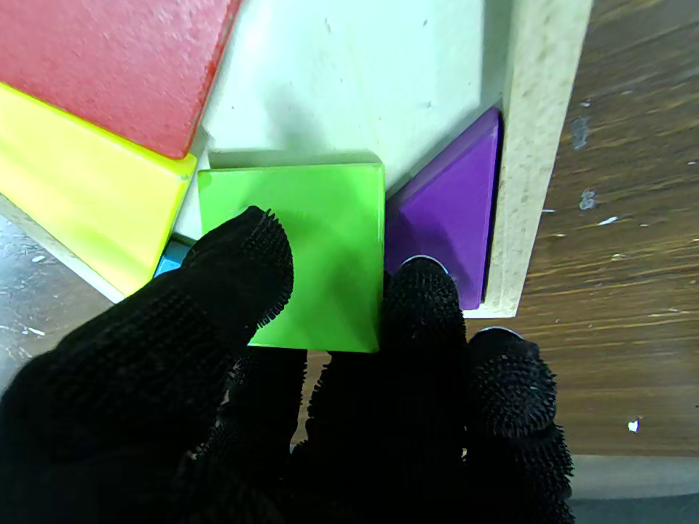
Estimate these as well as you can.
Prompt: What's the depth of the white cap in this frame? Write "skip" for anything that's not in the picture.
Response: skip

Prompt: Say which is nearer to the lens: the surface at [603, 212] or the surface at [541, 325].
Response: the surface at [603, 212]

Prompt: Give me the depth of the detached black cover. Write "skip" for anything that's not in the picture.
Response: skip

Prompt: From the camera, how far is the green square? Write "skip" for anything that's not in the picture.
Response: 10.7 centimeters

Prompt: Give a pixel on the purple triangle, and its distance along the optical axis in cm. Write "skip" for anything that's not in the picture.
Response: [448, 211], 10.0 centimeters

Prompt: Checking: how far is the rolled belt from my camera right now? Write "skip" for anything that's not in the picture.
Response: skip

